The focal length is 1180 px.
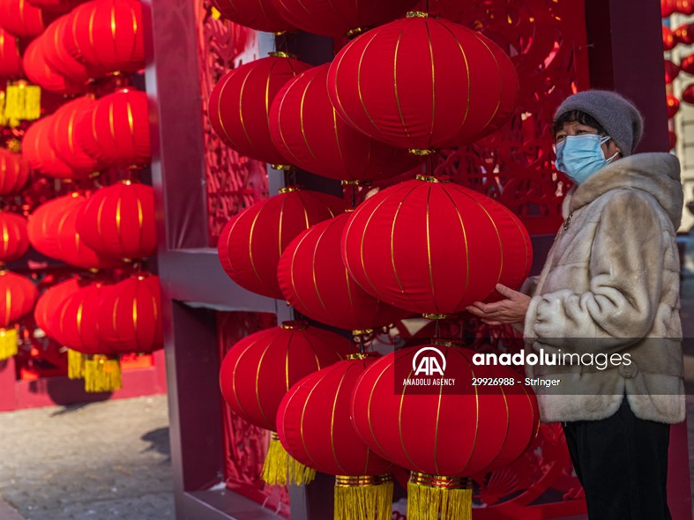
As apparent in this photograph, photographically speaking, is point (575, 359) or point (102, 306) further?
point (102, 306)

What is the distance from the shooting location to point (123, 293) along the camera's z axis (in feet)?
20.7

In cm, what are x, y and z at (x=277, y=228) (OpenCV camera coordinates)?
(-26, -11, 433)

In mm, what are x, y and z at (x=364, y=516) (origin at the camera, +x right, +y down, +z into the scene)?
(59, 859, 3950)

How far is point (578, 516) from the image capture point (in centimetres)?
494

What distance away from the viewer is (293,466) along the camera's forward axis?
4.34m

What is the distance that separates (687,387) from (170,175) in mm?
5500

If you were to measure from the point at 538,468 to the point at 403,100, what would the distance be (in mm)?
2150

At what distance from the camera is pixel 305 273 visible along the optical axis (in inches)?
154

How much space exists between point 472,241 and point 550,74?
1.78 m

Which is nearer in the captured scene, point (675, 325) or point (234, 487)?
point (675, 325)

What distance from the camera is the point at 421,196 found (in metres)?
3.53

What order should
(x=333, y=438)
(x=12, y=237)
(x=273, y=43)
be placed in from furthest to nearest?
1. (x=12, y=237)
2. (x=273, y=43)
3. (x=333, y=438)

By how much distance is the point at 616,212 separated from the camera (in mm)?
3128

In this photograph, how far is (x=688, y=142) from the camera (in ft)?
76.0

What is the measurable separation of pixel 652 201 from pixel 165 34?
3406 millimetres

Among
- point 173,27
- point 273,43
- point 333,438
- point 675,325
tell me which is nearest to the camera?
point 675,325

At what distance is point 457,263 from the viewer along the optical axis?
135 inches

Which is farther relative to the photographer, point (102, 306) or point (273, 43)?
point (102, 306)

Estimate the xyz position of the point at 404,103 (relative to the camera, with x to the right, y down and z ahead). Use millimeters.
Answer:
(170, -465, 3516)

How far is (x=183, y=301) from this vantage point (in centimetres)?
586

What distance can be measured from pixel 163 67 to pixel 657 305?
11.4ft

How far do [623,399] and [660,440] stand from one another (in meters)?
0.16
